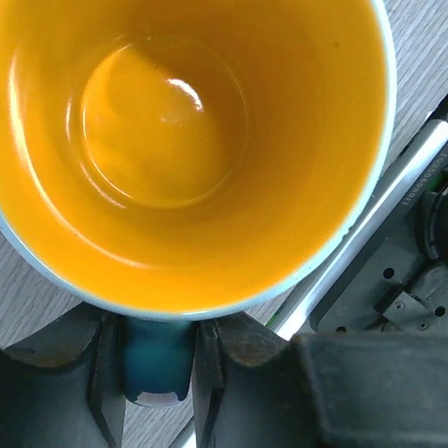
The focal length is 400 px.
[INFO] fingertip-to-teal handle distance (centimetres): 4.6
